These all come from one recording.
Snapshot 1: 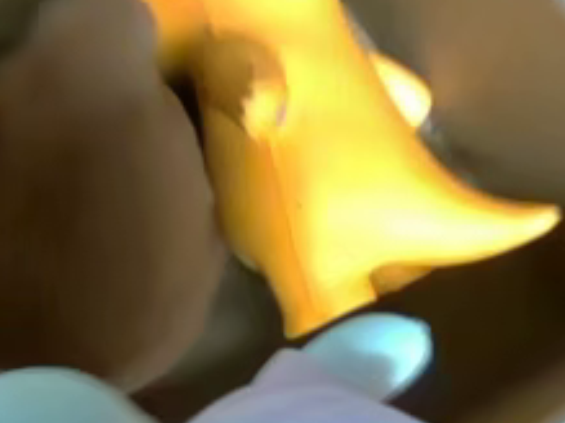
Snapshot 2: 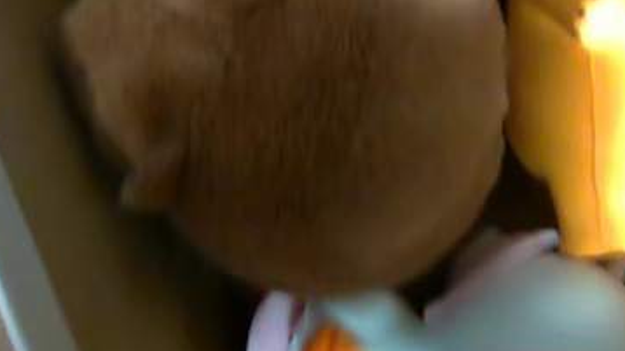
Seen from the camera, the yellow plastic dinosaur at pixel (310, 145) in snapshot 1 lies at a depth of 212 millimetres.
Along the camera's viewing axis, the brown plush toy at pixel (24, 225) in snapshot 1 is 186 millimetres out.
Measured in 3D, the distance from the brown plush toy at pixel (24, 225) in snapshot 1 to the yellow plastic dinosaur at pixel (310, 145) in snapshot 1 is 72 millimetres.
